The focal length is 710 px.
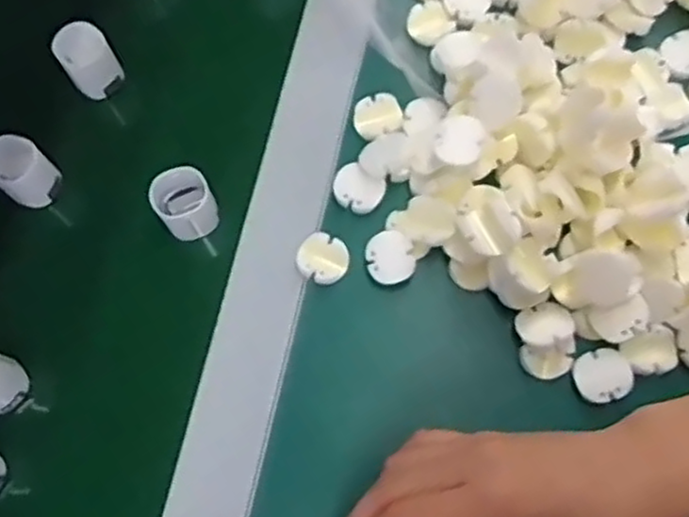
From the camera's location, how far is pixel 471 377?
0.38 metres

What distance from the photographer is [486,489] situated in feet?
0.93

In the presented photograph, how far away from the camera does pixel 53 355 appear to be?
16.08 inches

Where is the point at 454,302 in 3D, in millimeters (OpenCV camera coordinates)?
(59, 23, 382)

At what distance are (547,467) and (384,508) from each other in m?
0.07

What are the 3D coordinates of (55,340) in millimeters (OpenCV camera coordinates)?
(-168, 47, 409)

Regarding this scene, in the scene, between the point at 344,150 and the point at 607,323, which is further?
the point at 344,150

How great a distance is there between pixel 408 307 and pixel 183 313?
147 millimetres

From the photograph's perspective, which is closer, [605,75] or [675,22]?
[605,75]

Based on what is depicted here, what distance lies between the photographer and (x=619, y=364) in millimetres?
359

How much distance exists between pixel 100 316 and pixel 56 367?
1.49 inches

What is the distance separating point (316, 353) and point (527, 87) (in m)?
0.18

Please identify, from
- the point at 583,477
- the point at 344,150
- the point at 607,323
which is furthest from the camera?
the point at 344,150

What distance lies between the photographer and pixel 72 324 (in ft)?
1.36

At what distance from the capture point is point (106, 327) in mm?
422

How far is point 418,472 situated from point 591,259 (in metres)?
0.13

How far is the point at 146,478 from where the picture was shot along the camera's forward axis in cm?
41.6

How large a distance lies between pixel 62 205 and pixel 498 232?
0.27m

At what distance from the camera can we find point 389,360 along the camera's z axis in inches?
15.21

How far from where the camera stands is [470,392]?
379 millimetres

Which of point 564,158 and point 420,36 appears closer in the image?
point 564,158

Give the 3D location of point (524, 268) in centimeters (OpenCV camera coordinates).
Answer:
(8.8, 0.5, 35.3)

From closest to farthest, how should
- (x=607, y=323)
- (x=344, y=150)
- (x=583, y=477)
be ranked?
1. (x=583, y=477)
2. (x=607, y=323)
3. (x=344, y=150)
